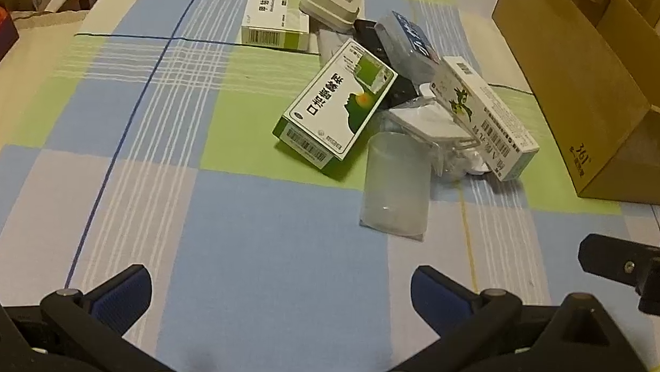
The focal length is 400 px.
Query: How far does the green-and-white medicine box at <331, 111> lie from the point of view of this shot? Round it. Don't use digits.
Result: Thirty centimetres.
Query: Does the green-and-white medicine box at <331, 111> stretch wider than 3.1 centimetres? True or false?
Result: True.
